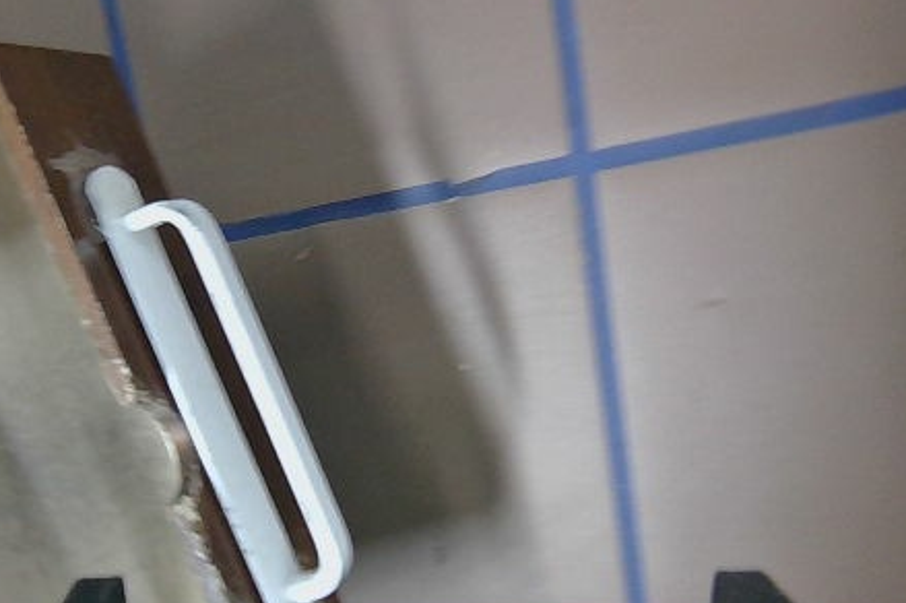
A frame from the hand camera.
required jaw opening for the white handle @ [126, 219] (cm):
3.9
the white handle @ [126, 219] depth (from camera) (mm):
353
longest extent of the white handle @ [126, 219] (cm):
15.7
